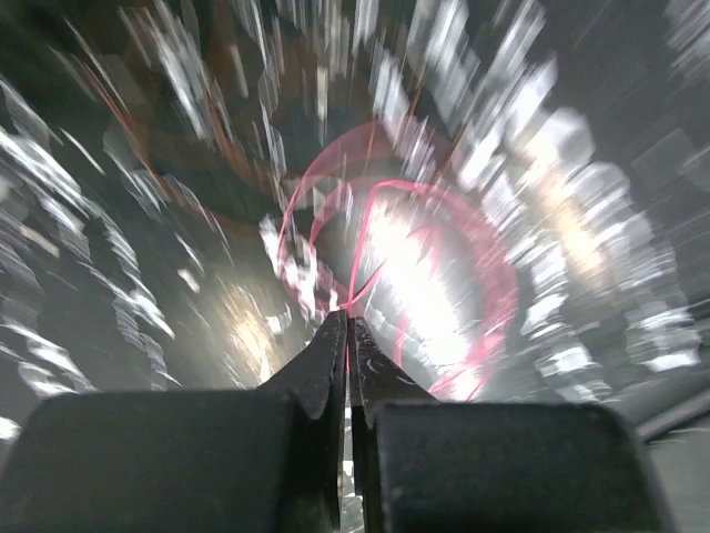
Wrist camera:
Q1. Please report the distance between the lens and pixel (149, 164). In centimeters, please.
A1. 26.2 cm

Q2. what depth is pixel (119, 323) at
In centimeters, please.
A2. 27.0 cm

Q3. Where along the depth axis is pixel (155, 372), counting from the camera, in centimeters?
A3. 27.4 cm

Q4. How far is pixel (476, 138) from where the picture was taken, in centimeters?
A4. 27.0 cm

Q5. Check whether the distance from the camera to pixel (643, 349) exceeds 15 cm. Return a boolean.
A5. True

Q6. Pixel (590, 60) — depth, in centimeters?
A6. 26.8 cm

